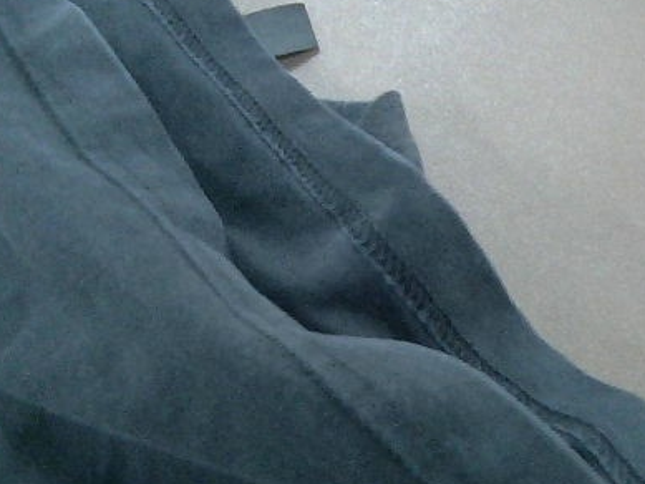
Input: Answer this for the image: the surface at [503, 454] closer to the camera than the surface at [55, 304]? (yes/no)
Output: Yes.
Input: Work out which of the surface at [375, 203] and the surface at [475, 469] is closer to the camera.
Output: It looks like the surface at [475, 469] is nearer.
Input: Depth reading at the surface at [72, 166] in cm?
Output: Roughly 18.6 cm from the viewpoint.
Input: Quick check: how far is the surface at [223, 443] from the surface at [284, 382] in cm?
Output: They're about 1.9 cm apart.
